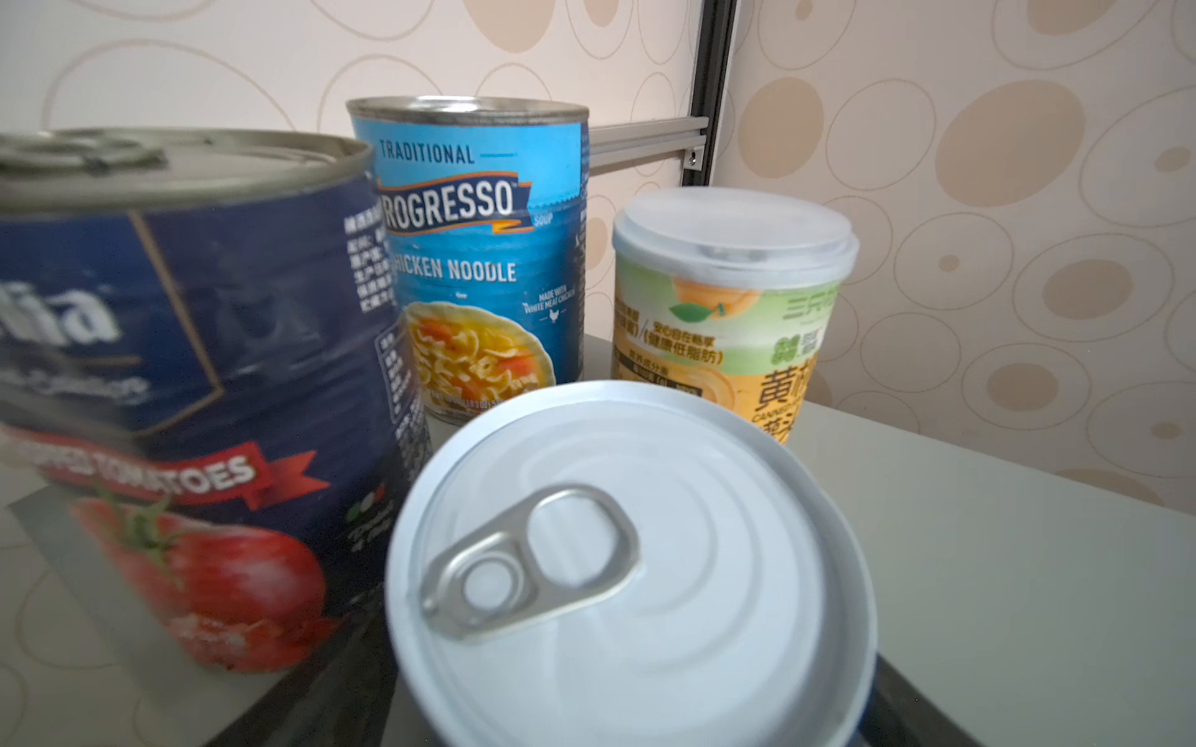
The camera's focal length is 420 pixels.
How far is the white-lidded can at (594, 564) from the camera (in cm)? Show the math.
Actual size ≈ 7.5 cm
Edges: (388, 564), (864, 564)
Size in the image = 864 − 388 = 476 px
Distance from the camera = focal length × actual size ÷ size in the image = 420 × 7.5 ÷ 476 = 6.6 cm
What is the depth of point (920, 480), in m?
0.163
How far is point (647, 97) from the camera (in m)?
0.490
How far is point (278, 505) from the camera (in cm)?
8.2
